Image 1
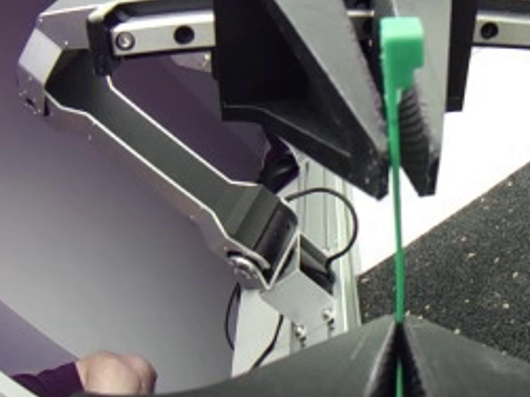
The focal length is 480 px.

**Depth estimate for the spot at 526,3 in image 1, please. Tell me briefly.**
Approximately 5.7 in.

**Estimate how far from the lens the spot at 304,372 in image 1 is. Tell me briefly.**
2.6 in from the camera.

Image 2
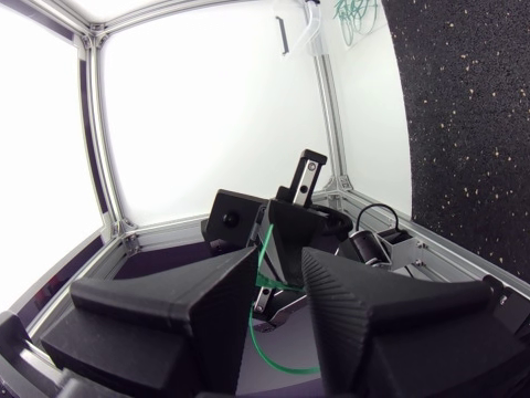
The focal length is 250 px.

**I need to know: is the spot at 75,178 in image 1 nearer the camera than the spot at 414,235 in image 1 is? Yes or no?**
No

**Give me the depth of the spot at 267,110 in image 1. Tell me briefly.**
5.4 in.

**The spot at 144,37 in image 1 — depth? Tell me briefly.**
Around 5.7 in.

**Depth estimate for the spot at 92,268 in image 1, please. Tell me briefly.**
59.4 in, roughly.

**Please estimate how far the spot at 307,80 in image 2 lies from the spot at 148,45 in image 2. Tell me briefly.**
Best guess: 21.3 in.

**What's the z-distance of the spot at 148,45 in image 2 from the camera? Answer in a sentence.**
I'd say 25.3 in.

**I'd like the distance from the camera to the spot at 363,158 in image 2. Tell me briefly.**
Estimated at 24.9 in.

